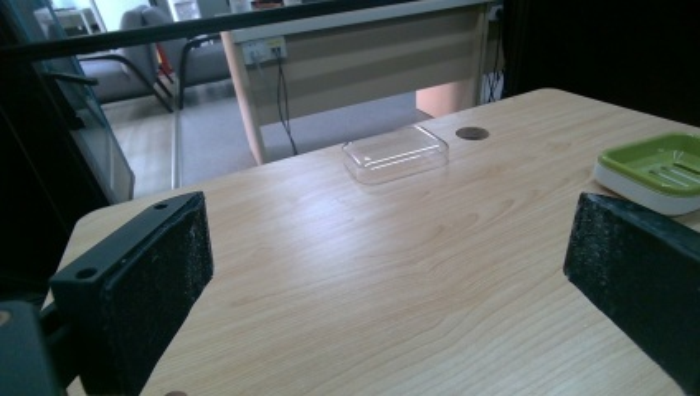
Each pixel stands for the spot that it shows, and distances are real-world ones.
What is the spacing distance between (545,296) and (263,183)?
34.7cm

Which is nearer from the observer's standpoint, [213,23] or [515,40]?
[213,23]

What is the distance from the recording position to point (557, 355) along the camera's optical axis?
0.783 ft

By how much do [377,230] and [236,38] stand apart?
125.4 centimetres

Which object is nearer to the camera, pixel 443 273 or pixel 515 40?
pixel 443 273

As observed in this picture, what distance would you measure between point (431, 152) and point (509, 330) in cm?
26.6

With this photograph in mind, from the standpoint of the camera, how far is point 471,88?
5.692ft

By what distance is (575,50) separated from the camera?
1.132 m

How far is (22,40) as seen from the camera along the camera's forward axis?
3.488 feet

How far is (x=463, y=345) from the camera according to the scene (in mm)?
254

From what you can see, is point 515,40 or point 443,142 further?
point 515,40

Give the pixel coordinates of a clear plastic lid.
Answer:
(397, 152)

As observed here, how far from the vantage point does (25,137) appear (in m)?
0.995

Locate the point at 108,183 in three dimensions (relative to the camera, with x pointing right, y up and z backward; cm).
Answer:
(-94.2, 5.6, -138.5)

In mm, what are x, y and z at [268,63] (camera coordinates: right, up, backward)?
(-327, 538, -1425)

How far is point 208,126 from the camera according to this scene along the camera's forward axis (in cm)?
247.2

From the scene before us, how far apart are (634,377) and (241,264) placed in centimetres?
31.5

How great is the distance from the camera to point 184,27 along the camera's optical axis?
37.08 inches
